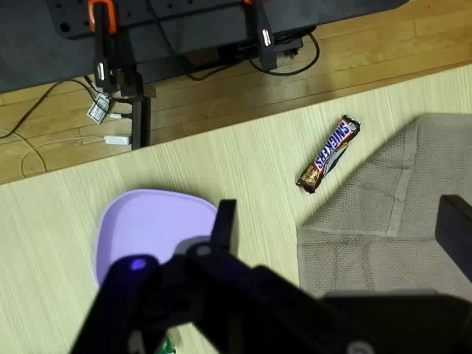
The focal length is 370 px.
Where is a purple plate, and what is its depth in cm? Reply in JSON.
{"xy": [154, 225], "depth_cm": 55.3}
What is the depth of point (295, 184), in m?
0.567
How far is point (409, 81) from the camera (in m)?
0.563
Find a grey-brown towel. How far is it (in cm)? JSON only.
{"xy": [463, 159], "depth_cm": 58.3}
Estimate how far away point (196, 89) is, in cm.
124.3
